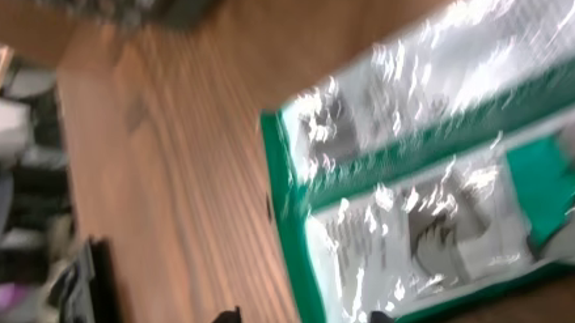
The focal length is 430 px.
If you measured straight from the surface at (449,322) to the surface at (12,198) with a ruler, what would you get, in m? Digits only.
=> 2.592
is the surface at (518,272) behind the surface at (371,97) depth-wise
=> no
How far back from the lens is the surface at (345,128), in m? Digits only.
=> 0.218
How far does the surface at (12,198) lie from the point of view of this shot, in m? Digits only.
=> 2.274
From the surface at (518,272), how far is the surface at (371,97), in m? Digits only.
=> 0.105
